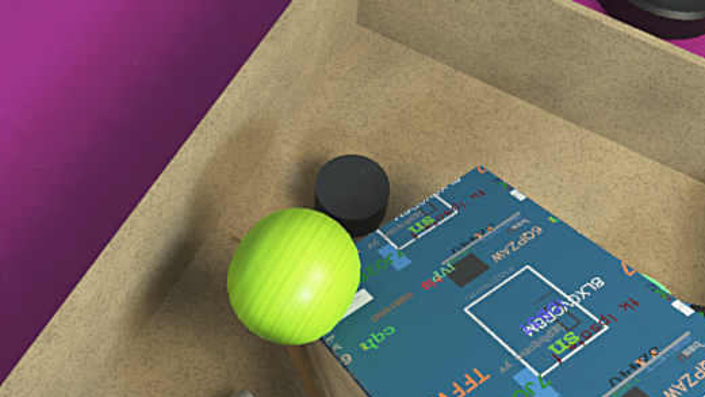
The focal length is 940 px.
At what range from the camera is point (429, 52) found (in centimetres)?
74.7

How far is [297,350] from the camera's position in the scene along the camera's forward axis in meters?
0.59

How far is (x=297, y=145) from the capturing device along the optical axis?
0.71m

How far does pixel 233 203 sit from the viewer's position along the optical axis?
67.9 cm

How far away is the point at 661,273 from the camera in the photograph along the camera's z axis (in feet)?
2.21

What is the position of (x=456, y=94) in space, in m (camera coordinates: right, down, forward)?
(0.083, -0.083, 0.737)

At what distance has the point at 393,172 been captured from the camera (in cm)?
69.9

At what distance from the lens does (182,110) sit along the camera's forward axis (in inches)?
28.27

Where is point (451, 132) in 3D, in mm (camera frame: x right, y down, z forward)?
(76, -51, 720)

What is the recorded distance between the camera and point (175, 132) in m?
0.71

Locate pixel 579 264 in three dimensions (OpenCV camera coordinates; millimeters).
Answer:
(130, 38, 532)

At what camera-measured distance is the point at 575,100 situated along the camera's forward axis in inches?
27.85
